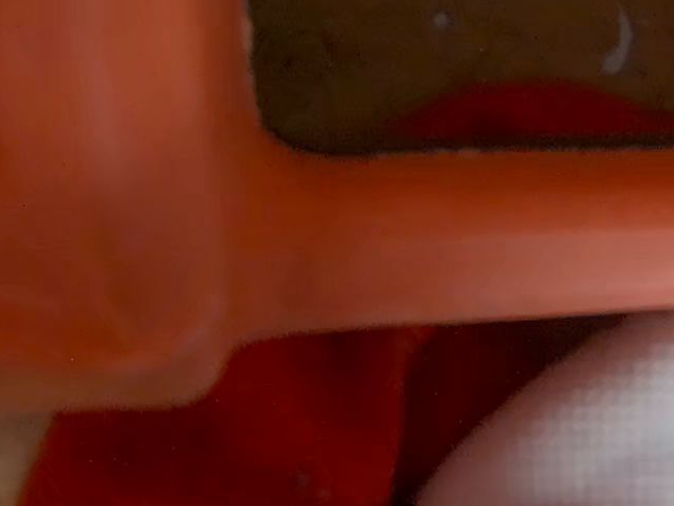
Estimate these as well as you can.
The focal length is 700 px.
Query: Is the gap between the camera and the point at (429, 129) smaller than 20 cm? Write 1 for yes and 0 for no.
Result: 1
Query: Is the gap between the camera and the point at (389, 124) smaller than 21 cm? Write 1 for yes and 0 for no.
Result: 1
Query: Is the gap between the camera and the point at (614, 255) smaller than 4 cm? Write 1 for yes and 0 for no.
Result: 0
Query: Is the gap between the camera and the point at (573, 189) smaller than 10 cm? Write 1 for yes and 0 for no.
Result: 1
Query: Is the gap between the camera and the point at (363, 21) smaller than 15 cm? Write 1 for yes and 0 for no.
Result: 1
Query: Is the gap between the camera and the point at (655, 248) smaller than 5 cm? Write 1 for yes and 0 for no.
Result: 0
